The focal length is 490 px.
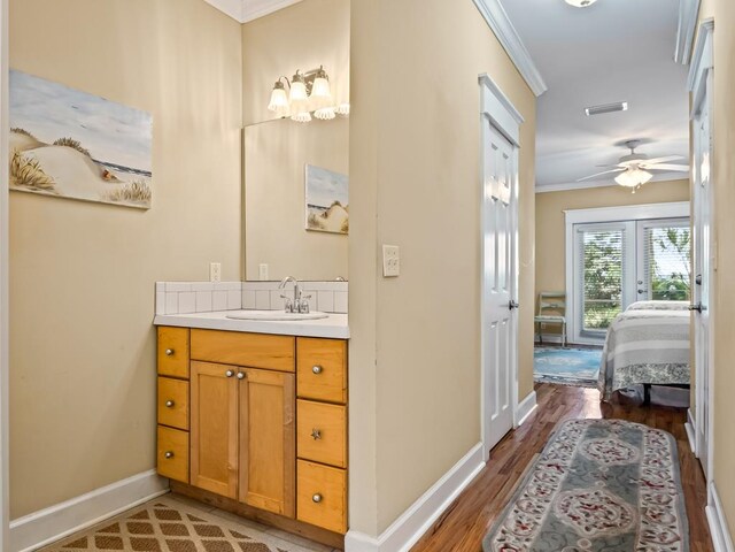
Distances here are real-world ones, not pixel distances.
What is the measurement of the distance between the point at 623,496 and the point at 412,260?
153 cm

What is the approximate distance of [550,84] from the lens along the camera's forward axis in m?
4.04

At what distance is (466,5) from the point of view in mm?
2568

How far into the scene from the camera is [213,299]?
265cm

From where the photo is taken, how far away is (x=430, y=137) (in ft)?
7.00

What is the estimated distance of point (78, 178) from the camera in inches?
79.4

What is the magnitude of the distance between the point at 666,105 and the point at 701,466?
3352 millimetres

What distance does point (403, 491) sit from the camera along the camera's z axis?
1.90 metres

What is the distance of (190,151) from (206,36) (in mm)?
657

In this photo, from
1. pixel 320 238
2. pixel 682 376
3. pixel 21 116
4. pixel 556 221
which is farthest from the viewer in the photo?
pixel 556 221

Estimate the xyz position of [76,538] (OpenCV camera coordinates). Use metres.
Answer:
(-1.16, 1.05, 1.95)

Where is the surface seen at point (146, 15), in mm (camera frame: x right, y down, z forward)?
(-1043, -1227, 2295)

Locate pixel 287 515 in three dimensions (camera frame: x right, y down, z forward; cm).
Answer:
(-31, 93, 190)

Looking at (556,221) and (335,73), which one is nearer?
(335,73)

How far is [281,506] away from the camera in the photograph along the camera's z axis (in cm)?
191

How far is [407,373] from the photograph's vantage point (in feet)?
6.33

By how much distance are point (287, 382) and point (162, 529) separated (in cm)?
83

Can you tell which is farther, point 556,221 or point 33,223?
point 556,221

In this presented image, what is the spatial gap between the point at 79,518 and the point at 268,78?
2354 millimetres

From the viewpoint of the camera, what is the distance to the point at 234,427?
2.05m

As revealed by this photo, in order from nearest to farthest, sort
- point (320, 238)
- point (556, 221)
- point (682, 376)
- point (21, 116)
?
point (21, 116)
point (320, 238)
point (682, 376)
point (556, 221)

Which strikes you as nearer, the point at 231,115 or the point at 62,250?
the point at 62,250

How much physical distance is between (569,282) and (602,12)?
5533 millimetres
